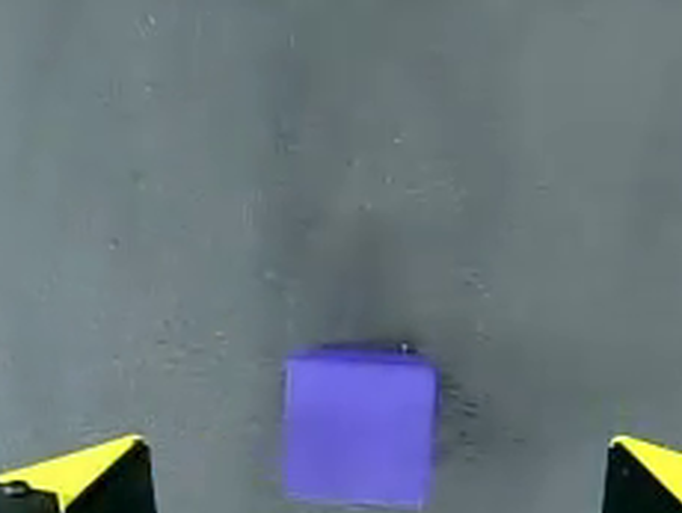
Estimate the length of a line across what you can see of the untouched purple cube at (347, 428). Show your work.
Real size: about 3.0 cm
Edges: (283, 428), (434, 428)
Size in pixels = 434 - 283 = 151 px
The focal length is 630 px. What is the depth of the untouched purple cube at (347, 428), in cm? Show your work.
Depth = focal length * real size / size in pixels = 630 * 3.0 / 151 = 12.5 cm
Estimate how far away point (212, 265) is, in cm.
15.4
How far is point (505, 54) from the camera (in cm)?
16.4
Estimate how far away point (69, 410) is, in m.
0.15
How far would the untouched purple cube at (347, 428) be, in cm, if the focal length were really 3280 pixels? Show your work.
Depth = focal length * real size / size in pixels = 3280 * 3.0 / 151 = 65.2 cm
